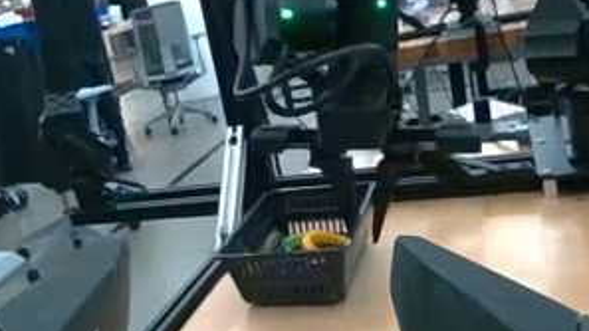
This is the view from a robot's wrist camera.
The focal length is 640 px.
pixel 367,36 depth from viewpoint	19.8 in
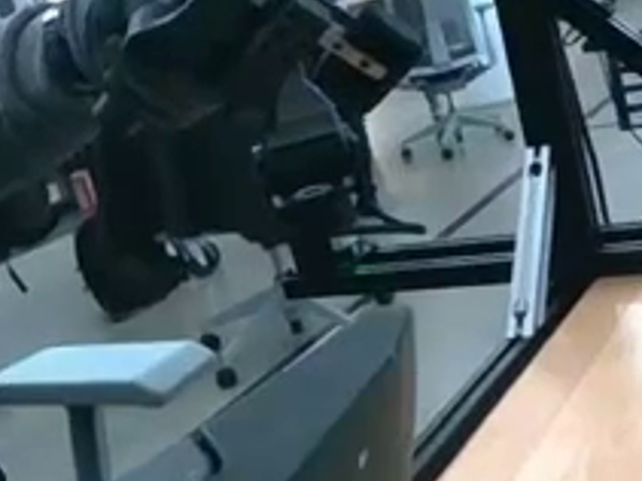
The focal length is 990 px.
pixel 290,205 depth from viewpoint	34.2 in
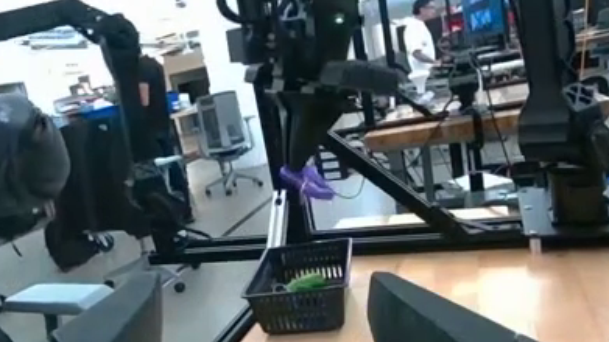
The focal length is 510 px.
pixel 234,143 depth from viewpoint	182.7 in
